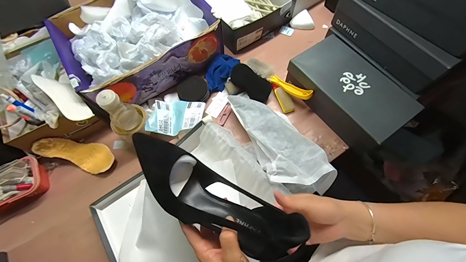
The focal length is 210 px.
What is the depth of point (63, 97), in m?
0.505
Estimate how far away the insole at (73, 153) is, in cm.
56.0
